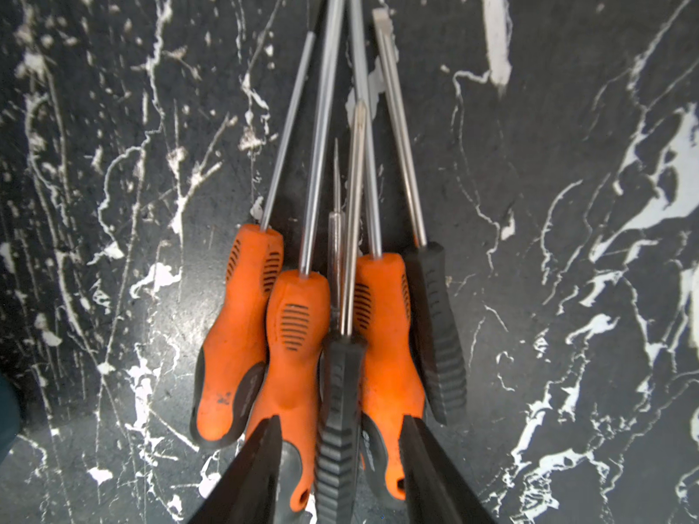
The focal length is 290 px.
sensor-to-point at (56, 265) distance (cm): 11.2
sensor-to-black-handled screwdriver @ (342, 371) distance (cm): 10.0
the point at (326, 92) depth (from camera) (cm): 9.3
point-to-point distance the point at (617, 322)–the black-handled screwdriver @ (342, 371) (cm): 13.0
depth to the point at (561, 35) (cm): 10.0
